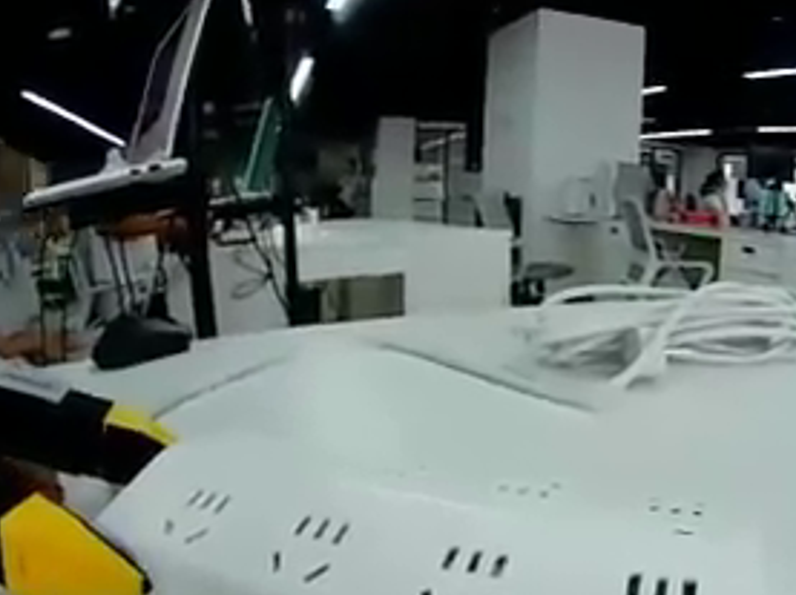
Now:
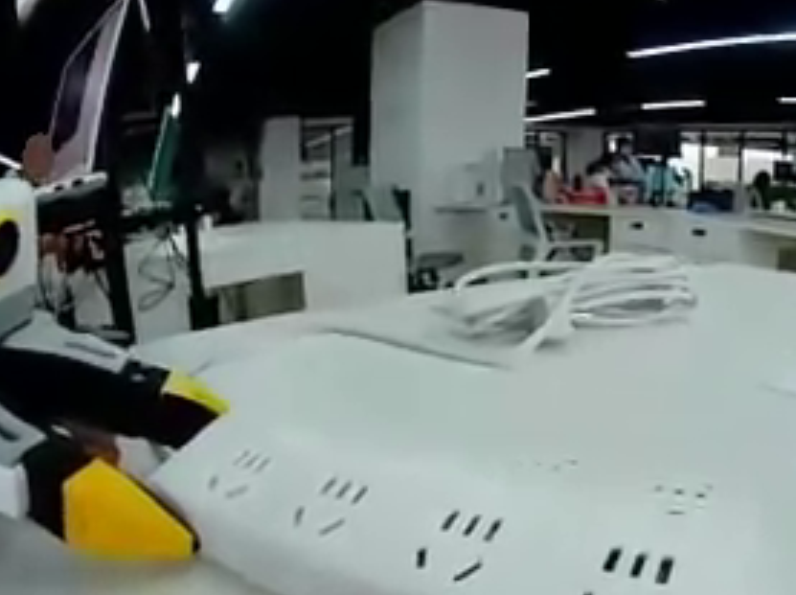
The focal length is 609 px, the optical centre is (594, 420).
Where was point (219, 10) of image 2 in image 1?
[332, 7]
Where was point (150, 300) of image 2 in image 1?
[246, 289]
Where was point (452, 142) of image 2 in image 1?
[565, 153]
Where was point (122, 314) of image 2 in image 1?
[202, 306]
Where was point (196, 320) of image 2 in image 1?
[294, 314]
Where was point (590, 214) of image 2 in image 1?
[701, 235]
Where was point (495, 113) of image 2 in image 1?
[610, 127]
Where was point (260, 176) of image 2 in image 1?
[372, 174]
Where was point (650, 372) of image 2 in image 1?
[748, 426]
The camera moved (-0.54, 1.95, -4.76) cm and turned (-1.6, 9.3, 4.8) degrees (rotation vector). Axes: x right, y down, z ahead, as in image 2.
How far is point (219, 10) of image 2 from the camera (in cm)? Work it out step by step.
In image 1: (332, 7)
Lens distortion: too large to triangulate
Depth by eye ≈ 329.2 cm
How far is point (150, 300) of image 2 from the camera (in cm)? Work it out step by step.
In image 1: (246, 289)
Lens distortion: too large to triangulate
Depth by eye ≈ 146.7 cm
